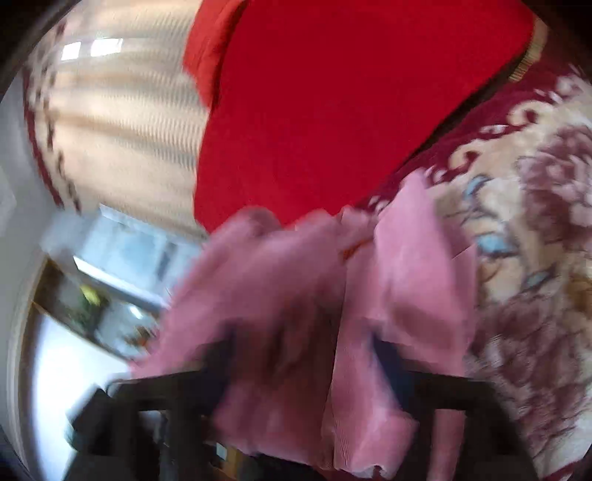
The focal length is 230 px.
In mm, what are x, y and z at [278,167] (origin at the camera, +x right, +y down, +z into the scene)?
(-52, -230, 525)

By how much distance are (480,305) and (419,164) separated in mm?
228

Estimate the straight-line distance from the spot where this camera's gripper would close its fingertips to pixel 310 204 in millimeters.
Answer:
430

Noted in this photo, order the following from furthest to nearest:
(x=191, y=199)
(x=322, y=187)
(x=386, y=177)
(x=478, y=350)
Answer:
1. (x=191, y=199)
2. (x=322, y=187)
3. (x=386, y=177)
4. (x=478, y=350)

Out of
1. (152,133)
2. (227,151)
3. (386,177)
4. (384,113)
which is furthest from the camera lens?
(152,133)

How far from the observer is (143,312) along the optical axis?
1.502 meters

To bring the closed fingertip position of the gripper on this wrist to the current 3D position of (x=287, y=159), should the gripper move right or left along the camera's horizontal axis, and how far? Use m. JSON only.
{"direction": "left", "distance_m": 0.030}

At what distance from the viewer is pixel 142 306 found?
1.289 meters

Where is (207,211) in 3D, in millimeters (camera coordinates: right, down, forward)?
(-406, -217, 926)

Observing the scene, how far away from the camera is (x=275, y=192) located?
0.579 meters

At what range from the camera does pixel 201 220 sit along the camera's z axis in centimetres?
103.2

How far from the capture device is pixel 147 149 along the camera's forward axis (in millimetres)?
861

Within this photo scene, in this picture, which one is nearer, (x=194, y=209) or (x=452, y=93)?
(x=452, y=93)

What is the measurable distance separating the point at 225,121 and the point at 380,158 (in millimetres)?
457

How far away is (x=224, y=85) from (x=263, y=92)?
0.502 ft

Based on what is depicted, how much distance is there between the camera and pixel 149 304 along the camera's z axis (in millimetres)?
1243

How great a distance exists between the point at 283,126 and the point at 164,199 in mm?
1075

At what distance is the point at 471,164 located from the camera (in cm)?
17.8

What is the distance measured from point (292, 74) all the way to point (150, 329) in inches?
73.19

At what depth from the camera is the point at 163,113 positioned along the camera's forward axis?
27.78 inches

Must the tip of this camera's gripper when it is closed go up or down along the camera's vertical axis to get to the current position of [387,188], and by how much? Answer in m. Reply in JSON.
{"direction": "up", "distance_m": 0.152}

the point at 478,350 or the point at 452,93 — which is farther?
the point at 452,93

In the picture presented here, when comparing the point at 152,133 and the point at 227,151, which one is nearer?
the point at 227,151

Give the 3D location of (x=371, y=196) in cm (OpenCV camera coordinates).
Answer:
(12.7, -11.3, 37.9)

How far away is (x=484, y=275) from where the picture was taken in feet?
0.459

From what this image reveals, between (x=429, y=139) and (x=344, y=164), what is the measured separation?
17.5 centimetres

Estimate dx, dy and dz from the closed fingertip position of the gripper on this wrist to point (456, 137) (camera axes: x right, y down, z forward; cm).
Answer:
(20.3, -19.7, 8.3)
